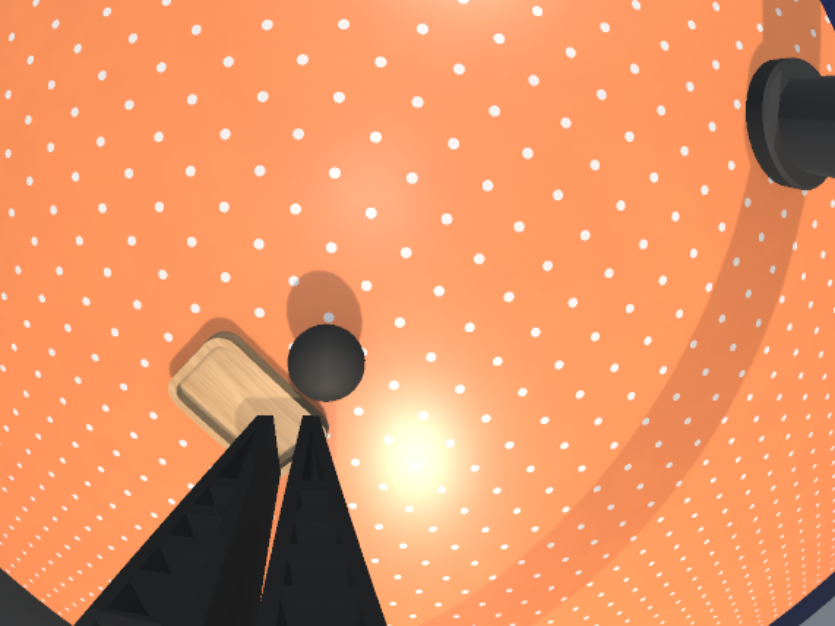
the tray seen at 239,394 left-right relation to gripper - left
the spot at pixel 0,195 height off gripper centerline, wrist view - up by 0.054 metres
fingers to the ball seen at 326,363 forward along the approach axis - 0.124 metres
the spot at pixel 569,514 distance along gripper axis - 0.152 metres
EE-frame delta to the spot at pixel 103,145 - left by 0.138 metres; up by 0.074 metres; forward by 0.175 metres
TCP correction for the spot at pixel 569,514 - right by 0.178 metres; down by 0.194 metres
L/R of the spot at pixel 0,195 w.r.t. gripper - left
